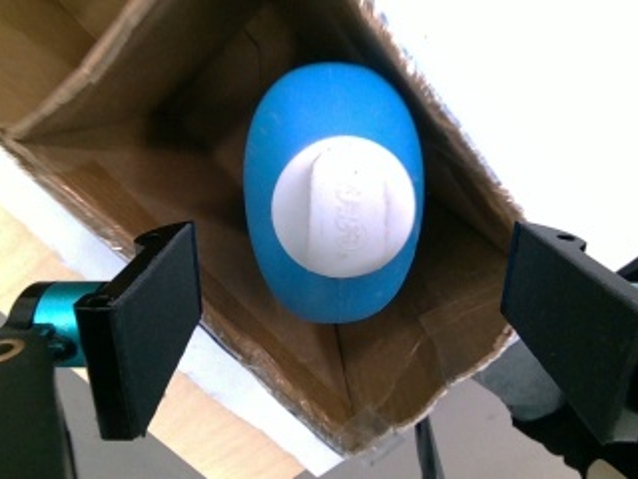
sensor-to-spot at pixel (282, 382) distance ... 145 mm
depth to the spot at pixel (190, 416) ... 355 mm
closest between the spot at pixel (331, 208) and the spot at pixel (224, 400) ... The spot at pixel (331, 208)
the spot at pixel (220, 112) distance from lens ... 272 mm
greater camera distance (the spot at pixel (164, 194), the spot at pixel (597, 416)) ... The spot at pixel (164, 194)
spatial distance the spot at pixel (282, 382) to the spot at pixel (224, 400) ... 221 mm
the spot at pixel (190, 416) / the spot at pixel (597, 416) distance ... 339 mm
